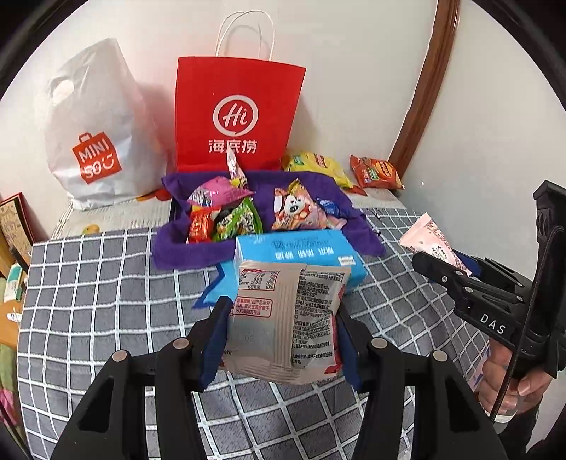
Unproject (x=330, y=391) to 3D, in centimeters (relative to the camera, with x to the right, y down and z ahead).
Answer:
(5.7, 16.1, 19.5)

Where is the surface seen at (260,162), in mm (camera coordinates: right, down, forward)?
(-39, -175, 435)

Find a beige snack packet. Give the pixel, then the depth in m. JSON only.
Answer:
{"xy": [287, 318], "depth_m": 0.097}

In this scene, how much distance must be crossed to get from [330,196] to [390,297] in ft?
0.794

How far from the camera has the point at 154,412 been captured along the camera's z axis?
143mm

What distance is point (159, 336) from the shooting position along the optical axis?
0.680 ft

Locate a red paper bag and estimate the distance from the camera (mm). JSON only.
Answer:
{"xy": [237, 116], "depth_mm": 350}

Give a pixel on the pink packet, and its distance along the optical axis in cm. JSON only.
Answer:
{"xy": [431, 236], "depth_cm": 16.5}

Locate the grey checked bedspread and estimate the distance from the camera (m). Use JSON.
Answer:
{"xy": [105, 300], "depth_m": 0.212}

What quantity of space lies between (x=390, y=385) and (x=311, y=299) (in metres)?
0.057

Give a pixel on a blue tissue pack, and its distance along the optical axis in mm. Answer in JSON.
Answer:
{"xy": [300, 251], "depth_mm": 264}

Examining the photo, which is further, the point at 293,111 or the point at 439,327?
the point at 293,111

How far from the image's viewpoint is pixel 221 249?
11.00 inches

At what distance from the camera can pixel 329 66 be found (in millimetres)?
396

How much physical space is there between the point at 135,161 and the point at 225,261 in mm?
252

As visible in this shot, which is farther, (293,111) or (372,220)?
(372,220)

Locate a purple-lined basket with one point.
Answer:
(269, 208)

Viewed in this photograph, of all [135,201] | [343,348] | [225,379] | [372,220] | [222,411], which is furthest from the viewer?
[372,220]

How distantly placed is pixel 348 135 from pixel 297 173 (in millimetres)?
260

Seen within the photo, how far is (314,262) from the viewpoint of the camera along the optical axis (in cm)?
25.7

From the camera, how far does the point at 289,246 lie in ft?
0.874

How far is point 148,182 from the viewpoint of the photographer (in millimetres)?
361

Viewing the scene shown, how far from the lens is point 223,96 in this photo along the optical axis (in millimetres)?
311
